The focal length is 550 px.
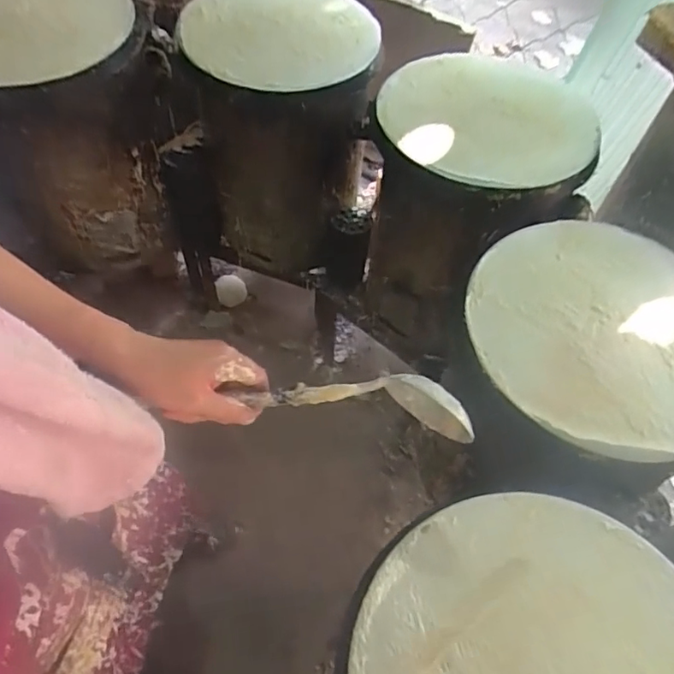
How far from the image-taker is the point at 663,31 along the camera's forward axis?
1005 mm

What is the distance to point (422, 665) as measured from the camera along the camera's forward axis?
495mm

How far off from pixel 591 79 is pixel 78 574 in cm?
156.5

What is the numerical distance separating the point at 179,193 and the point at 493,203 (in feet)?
2.510

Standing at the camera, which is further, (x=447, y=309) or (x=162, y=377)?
(x=447, y=309)

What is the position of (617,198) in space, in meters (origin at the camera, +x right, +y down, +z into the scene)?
(0.590, -0.288, 1.175)

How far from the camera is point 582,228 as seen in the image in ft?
2.743

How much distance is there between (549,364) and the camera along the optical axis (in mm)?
713

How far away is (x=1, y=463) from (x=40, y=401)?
35 millimetres

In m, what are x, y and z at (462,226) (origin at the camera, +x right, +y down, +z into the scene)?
(0.218, -0.189, 0.965)

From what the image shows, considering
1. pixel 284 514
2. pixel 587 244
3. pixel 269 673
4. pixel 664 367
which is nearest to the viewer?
pixel 664 367

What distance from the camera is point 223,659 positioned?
3.648 feet

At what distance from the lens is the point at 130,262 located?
1.337 meters

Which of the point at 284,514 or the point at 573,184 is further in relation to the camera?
the point at 284,514

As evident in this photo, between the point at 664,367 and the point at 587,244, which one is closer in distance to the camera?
the point at 664,367

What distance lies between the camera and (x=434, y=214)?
978 millimetres

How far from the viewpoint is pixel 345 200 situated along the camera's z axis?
1.328m

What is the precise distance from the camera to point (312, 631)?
45.71 inches

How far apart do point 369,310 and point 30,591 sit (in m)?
1.061

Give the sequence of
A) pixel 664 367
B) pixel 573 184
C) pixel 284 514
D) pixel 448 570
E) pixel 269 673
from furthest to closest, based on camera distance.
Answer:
1. pixel 284 514
2. pixel 269 673
3. pixel 573 184
4. pixel 664 367
5. pixel 448 570

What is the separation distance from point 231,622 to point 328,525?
0.306m

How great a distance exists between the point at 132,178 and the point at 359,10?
0.580 meters

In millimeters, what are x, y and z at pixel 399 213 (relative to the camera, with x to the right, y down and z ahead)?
(119, -229, 1049)
